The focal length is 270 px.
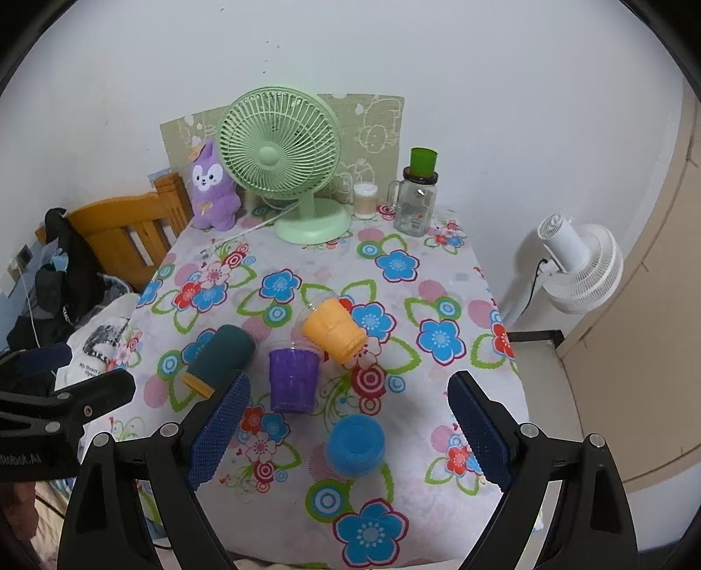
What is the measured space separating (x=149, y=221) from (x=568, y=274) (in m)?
1.23

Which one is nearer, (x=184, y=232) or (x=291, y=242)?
(x=291, y=242)

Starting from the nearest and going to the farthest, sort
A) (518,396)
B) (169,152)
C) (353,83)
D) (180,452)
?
(180,452) < (518,396) < (353,83) < (169,152)

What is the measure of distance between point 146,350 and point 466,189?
0.82m

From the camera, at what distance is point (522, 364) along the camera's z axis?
3.767 ft

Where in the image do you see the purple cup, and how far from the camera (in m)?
(293,379), 0.300 m

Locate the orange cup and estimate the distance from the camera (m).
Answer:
(335, 331), 0.347 m

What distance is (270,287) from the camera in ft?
1.56

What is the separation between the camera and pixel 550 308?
102.0 cm

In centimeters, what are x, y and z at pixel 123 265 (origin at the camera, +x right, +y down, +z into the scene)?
(-86.1, -13.2, 76.3)

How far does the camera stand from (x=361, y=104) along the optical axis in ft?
1.56

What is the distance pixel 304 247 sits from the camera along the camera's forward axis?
549 mm

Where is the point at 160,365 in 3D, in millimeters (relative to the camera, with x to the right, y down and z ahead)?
(-315, 110, 362)

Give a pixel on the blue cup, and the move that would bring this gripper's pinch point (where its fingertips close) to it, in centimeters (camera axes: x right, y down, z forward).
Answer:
(355,443), offset (0.6, 10.2, 10.5)

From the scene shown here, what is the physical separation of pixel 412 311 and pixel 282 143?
13.39 inches

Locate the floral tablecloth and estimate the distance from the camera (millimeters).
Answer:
(438, 394), 344 millimeters

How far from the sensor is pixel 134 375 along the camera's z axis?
0.35 meters

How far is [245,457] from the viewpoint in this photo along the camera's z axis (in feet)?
0.94

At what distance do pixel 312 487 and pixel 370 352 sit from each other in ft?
0.68

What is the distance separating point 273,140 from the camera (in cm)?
34.8

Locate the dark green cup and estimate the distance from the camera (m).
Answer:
(221, 357), 0.325 m

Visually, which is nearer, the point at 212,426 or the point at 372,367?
the point at 212,426
